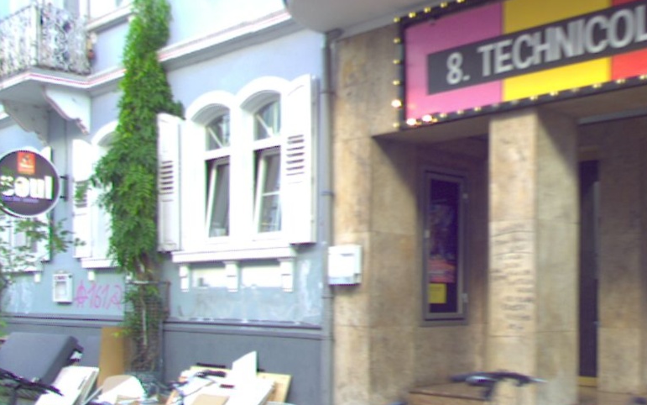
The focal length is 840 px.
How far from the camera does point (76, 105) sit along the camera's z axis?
13282mm

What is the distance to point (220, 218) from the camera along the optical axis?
11.3 m

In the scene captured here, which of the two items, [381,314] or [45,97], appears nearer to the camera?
[381,314]

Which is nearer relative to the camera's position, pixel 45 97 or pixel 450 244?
pixel 450 244

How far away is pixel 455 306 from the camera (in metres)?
9.19

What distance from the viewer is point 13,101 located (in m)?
14.1

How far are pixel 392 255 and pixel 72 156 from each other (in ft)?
22.4

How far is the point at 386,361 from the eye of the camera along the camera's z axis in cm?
827

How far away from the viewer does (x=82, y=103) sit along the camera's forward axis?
13340mm

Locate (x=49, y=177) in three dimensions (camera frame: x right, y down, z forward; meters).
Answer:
(-4.05, -0.33, 13.70)

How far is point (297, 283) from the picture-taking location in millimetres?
9258

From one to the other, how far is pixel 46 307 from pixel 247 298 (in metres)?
5.54

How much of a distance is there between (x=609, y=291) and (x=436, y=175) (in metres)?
2.24

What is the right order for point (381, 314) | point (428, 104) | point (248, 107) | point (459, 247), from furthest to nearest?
point (248, 107) > point (459, 247) > point (381, 314) > point (428, 104)

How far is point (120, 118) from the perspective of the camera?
11.6 m

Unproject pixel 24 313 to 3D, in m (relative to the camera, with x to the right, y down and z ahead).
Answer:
(-4.85, 1.83, 14.82)

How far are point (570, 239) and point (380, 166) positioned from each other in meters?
2.22

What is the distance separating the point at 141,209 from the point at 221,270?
1.52m

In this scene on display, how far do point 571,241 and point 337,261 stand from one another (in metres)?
2.47

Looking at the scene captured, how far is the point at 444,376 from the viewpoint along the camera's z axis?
8.93m

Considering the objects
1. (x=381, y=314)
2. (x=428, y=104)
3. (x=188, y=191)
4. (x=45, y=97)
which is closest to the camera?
(x=428, y=104)

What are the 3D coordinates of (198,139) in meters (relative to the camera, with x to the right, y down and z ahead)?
(-1.54, -0.76, 11.20)
